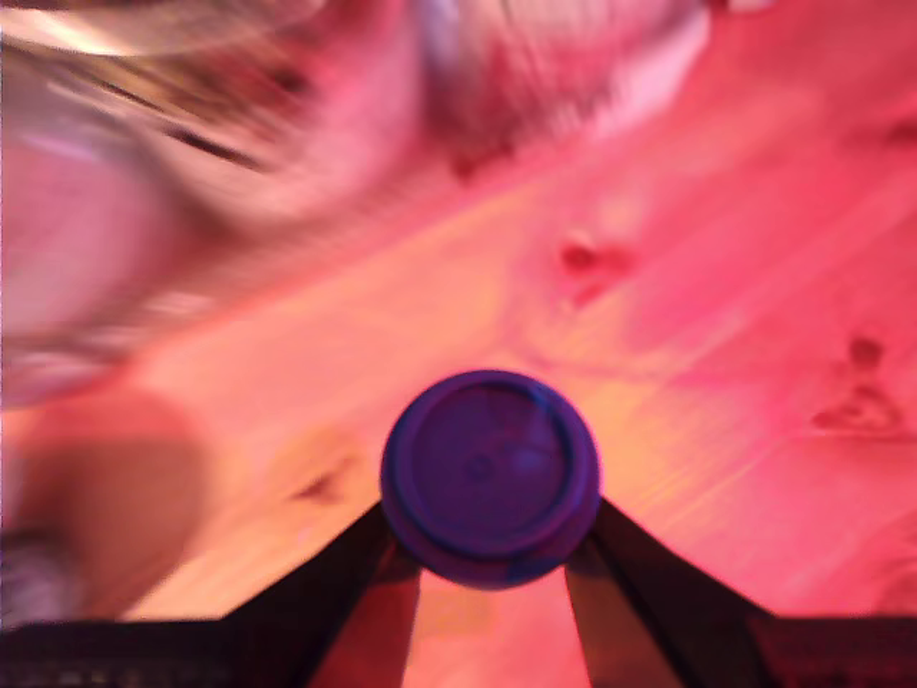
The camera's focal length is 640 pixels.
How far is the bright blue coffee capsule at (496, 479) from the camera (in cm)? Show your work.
Actual size ≈ 3.2 cm
Edge pixels: (381, 479), (599, 479)
Apparent size = 599 - 381 = 218 px
Depth = focal length × actual size / apparent size = 640 × 3.2 / 218 = 9.4 cm
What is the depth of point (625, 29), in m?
0.210
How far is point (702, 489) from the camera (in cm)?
26.9
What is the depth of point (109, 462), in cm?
26.1
